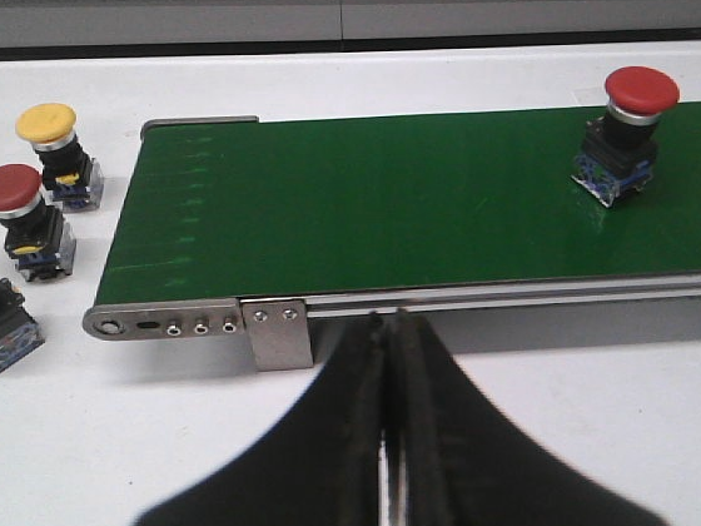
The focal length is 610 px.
Question: If the left half of the photo were blacked out, could you still see the red-capped button seen at x=642, y=90?
Answer: yes

Question: Which way, left or right in the image, would the red-capped button seen at x=642, y=90 be shoved if the yellow button seen at x=44, y=122 were pushed straight into it?
Answer: right

